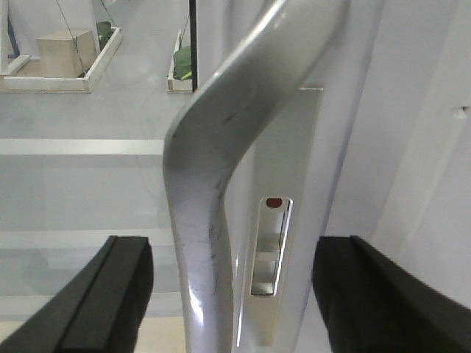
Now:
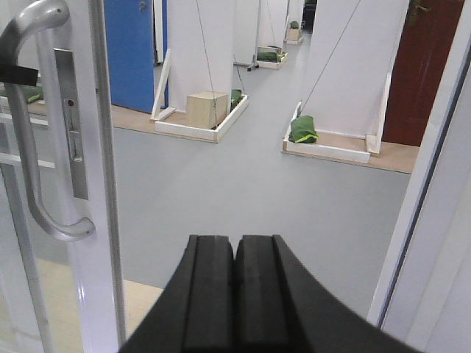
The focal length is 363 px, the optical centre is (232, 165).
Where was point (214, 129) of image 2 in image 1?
[82, 76]
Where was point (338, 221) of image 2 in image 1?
hidden
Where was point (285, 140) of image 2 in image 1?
[170, 78]
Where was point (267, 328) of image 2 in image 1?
on the gripper
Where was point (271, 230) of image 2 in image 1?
hidden
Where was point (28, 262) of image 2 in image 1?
out of view
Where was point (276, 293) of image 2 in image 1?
on the gripper
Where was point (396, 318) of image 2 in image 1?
out of view
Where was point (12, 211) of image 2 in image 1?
out of view
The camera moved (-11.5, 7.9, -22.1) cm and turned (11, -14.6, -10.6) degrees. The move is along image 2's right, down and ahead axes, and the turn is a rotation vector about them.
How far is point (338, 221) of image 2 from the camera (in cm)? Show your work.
Match in image 1: hidden, so can't triangulate
Depth: about 202.7 cm
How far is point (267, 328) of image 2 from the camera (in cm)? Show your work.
Match in image 1: it moves with the camera, so can't triangulate
Depth: about 7.7 cm
